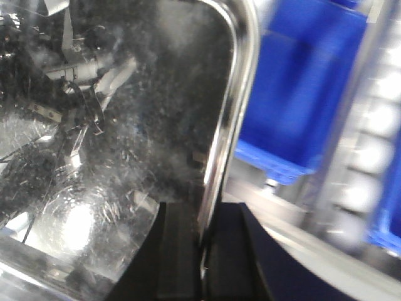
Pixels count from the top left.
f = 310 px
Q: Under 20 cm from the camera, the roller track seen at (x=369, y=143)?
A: No.
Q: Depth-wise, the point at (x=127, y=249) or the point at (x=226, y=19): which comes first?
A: point at (x=226, y=19)
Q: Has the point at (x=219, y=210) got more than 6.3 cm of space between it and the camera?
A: Yes.
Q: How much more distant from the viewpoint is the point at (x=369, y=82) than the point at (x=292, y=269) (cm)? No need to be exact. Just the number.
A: 32
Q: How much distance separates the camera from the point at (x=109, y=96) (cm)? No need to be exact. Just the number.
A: 15
